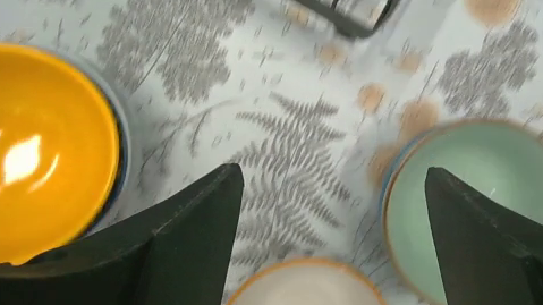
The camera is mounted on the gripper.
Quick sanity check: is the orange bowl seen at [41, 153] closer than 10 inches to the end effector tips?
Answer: Yes.
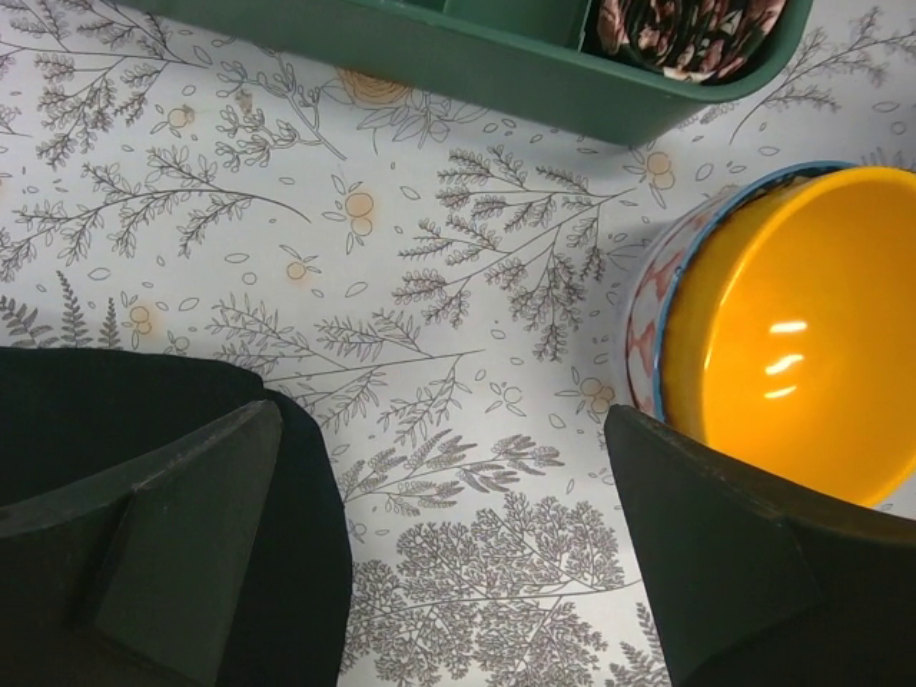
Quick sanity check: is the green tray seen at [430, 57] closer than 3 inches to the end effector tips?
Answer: No.
